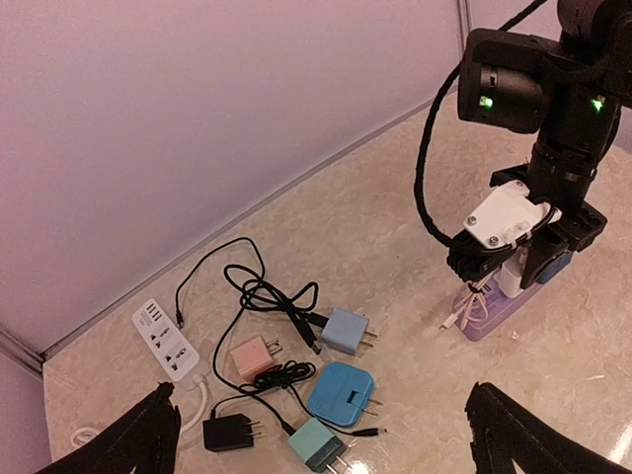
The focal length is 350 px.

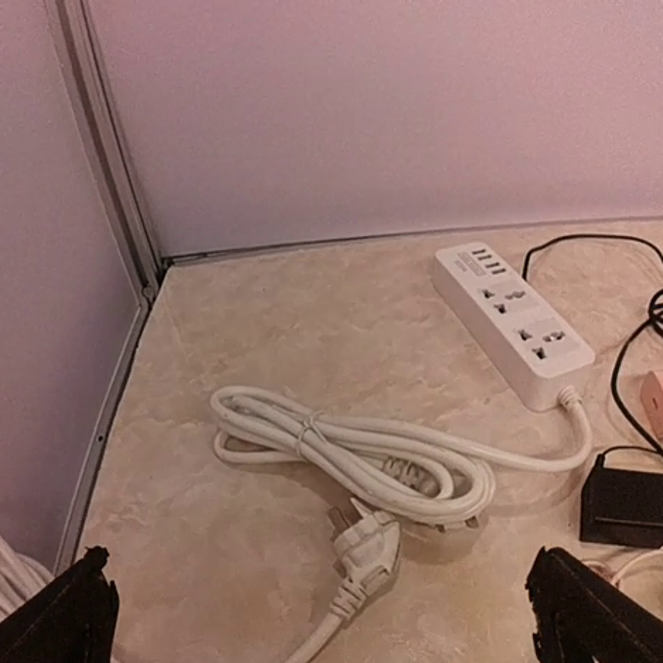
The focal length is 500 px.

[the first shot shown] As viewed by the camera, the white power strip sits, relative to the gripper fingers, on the left.
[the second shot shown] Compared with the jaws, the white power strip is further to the right in the image.
